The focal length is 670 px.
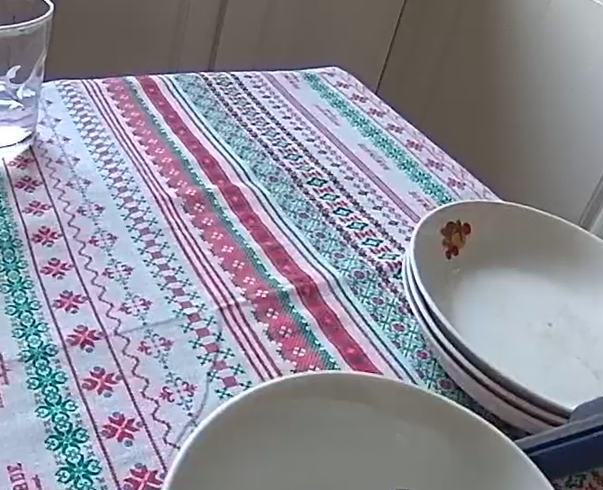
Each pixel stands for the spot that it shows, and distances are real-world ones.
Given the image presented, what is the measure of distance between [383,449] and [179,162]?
32.3 centimetres

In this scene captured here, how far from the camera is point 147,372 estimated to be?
30.3cm

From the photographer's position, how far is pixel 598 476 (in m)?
0.31

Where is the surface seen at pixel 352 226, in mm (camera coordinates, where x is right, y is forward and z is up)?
(34, 444, 12)

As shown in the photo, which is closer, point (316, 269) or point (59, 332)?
point (59, 332)

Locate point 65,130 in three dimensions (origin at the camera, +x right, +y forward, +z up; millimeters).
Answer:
(-171, 468, 88)

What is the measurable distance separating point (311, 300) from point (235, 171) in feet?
0.44

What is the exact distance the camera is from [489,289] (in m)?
0.40

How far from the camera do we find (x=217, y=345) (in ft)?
1.07

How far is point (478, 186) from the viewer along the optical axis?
1.756ft

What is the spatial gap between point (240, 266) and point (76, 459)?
0.523 feet

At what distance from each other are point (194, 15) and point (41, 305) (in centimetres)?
85.9

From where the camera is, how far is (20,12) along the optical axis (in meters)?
0.42

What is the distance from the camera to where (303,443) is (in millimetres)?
172

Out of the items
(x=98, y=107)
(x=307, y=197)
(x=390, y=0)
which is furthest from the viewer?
(x=390, y=0)

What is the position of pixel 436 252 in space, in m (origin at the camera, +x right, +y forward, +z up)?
(0.078, 0.384, -0.003)

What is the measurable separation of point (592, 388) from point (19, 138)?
397mm

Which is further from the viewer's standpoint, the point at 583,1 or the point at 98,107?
the point at 583,1

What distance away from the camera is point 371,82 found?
1352 mm

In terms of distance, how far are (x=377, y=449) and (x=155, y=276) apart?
0.690 ft

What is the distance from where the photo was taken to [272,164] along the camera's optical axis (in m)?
0.49

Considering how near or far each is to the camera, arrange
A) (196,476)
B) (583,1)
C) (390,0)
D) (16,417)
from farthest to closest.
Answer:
(390,0) > (583,1) > (16,417) > (196,476)
